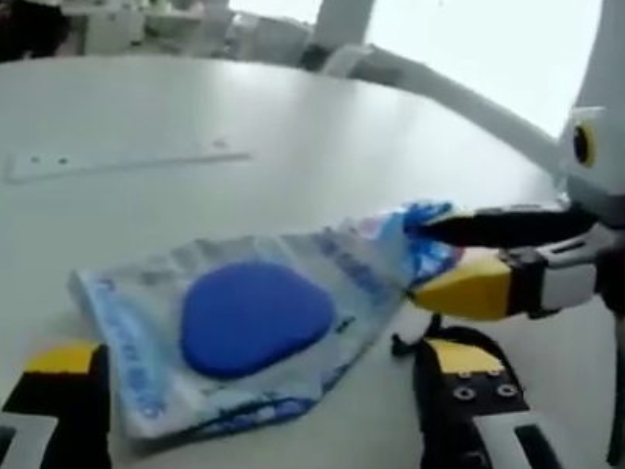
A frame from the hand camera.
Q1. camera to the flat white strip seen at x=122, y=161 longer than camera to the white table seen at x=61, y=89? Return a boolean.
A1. false

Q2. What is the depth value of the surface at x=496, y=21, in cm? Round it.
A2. 167 cm

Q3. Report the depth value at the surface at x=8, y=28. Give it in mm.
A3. 1131 mm

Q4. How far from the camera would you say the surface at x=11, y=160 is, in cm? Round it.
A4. 23 cm

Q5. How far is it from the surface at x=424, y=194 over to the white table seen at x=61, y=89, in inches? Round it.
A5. 25 in

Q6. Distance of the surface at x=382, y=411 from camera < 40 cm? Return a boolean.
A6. true

